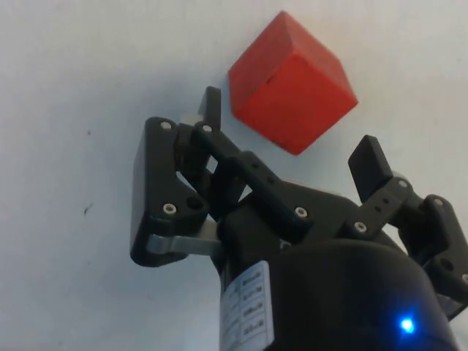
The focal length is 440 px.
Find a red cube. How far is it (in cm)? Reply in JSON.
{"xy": [291, 91], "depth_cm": 22.7}
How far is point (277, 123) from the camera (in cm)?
24.1
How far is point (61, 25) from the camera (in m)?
0.25
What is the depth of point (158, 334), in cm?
47.8
